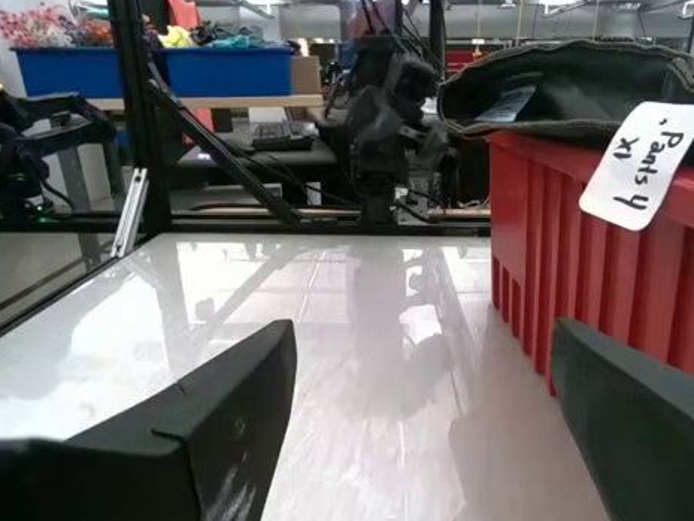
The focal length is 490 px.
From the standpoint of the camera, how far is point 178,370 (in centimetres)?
43.0

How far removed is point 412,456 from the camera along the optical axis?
0.320 m

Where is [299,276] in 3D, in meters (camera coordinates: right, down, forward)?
(-0.061, 0.022, 0.639)

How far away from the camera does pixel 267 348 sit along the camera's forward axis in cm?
8.8

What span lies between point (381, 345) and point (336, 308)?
98 millimetres

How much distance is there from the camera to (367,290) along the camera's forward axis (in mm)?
589

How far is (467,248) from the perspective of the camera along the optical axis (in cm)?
72.9

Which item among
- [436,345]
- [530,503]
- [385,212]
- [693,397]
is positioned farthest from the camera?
[385,212]

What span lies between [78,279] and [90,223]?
234mm

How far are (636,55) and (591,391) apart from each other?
24.0cm

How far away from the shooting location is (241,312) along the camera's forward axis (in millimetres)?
539

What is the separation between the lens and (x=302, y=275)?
0.644m

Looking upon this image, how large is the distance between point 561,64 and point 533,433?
0.246m

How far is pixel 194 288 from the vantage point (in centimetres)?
60.8

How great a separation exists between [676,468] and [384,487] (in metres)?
0.260

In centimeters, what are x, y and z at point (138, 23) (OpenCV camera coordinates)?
(-30.2, -34.4, 71.3)

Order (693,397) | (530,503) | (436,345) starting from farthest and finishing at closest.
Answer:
(436,345), (530,503), (693,397)

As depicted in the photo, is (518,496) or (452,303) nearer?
(518,496)

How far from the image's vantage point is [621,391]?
0.245 feet

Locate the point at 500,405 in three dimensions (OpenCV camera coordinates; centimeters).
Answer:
(12.0, 11.2, 36.8)

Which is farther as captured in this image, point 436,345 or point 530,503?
point 436,345

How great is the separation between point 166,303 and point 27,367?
0.501 ft

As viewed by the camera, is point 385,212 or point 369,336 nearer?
point 369,336
